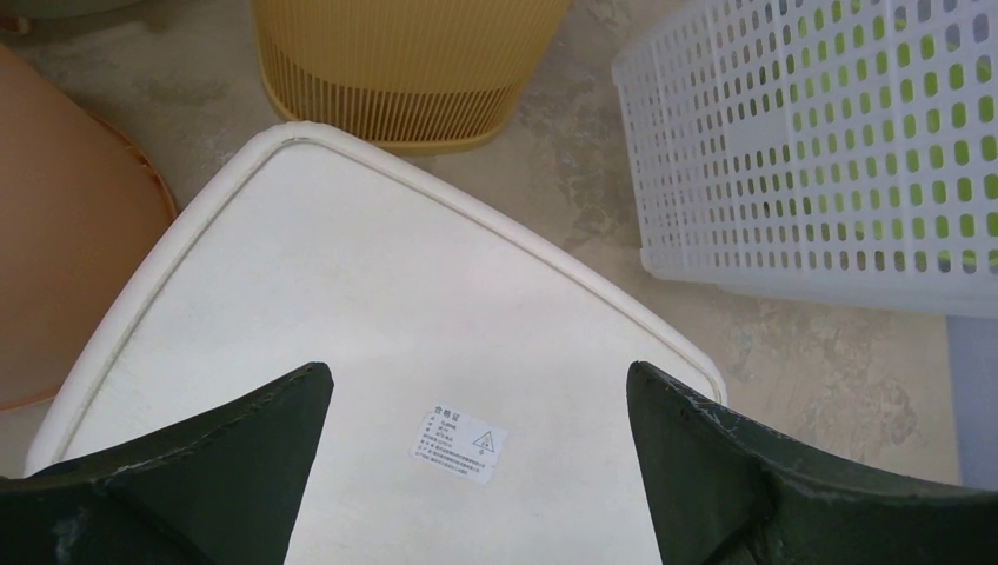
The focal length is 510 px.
The length of the white label at pixel (459, 444) is about 0.05 m.
The breadth of the white label at pixel (459, 444) is about 0.03 m.
The tall yellow-orange bin at pixel (406, 71) and the white label at pixel (459, 444) are 0.25 m apart.
